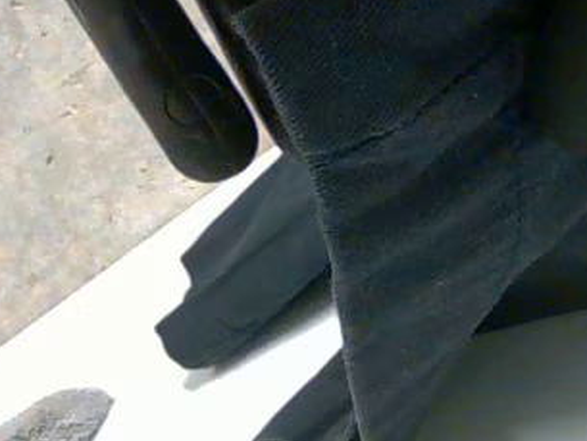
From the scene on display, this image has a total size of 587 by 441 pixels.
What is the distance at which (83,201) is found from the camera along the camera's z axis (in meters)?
0.639

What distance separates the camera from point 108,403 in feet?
1.338

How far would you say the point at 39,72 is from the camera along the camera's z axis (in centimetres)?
60.9

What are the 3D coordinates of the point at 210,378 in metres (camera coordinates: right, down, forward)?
(-0.038, 0.075, 0.374)

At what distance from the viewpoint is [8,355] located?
0.606 metres

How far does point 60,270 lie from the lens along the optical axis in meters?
0.642

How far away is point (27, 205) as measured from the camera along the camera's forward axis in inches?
24.59

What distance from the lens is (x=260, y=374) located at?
0.345 meters

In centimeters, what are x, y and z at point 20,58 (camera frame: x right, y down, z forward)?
(-20.6, -12.5, 60.2)

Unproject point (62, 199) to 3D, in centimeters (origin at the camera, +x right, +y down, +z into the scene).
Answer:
(-18.1, -1.8, 63.3)

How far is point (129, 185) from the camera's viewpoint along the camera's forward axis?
2.129 ft

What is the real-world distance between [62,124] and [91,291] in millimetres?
134

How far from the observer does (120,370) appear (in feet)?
1.469
